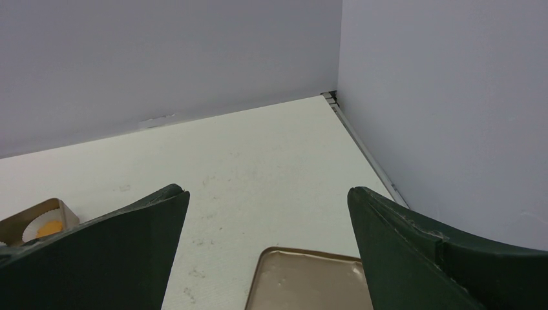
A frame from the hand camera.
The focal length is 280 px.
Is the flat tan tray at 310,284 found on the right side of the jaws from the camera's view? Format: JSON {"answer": true}
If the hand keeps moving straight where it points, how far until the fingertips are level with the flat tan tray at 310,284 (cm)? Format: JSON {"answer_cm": 3.4}
